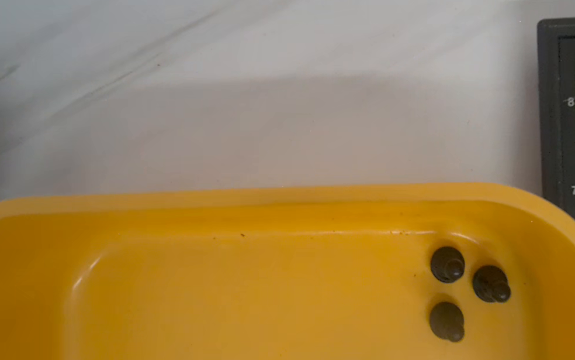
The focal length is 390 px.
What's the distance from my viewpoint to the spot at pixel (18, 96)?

Its depth is about 236 mm.

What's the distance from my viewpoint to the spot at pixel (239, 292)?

Its depth is about 197 mm.

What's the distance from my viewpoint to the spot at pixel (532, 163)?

Its depth is about 169 mm.

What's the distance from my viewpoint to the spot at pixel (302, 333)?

Its depth is about 188 mm.

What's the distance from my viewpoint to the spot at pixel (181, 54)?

Its depth is about 216 mm.

